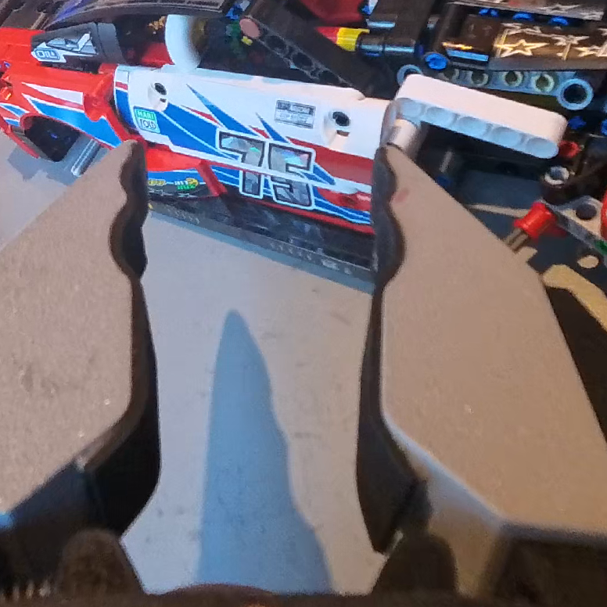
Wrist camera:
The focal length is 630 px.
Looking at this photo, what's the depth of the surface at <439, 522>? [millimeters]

73 millimeters

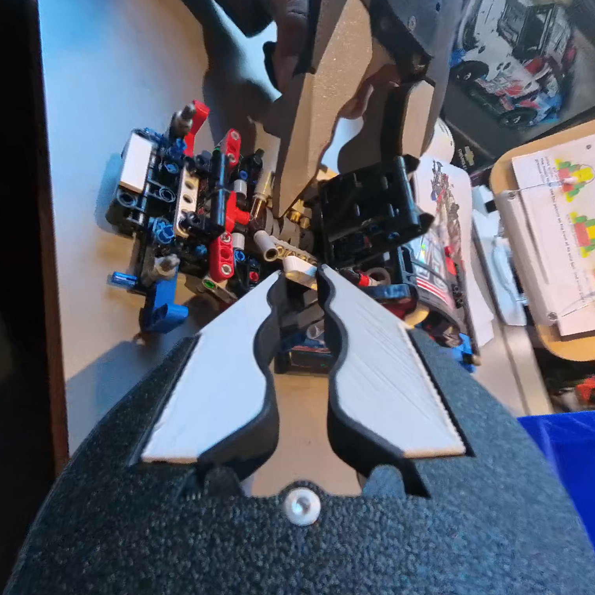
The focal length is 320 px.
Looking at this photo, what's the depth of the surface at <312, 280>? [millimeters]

149 millimeters

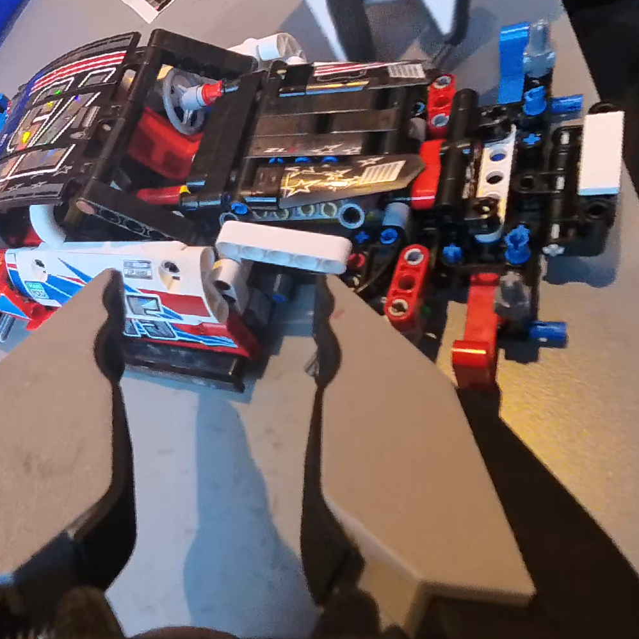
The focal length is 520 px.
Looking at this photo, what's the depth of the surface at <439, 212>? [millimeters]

150 millimeters

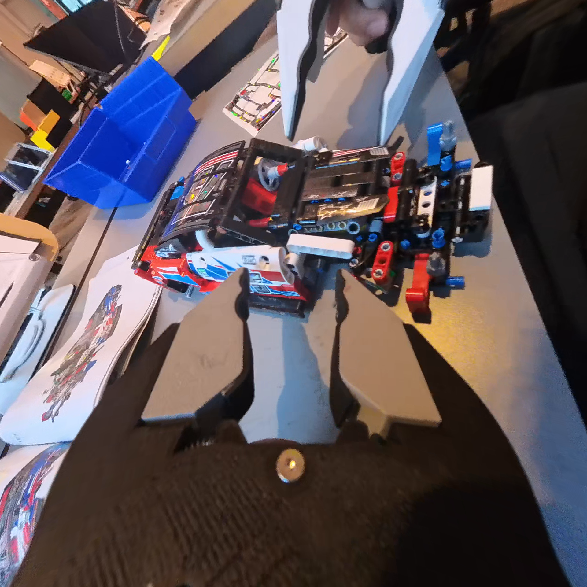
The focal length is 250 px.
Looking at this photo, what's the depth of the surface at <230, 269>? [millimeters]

172 millimeters

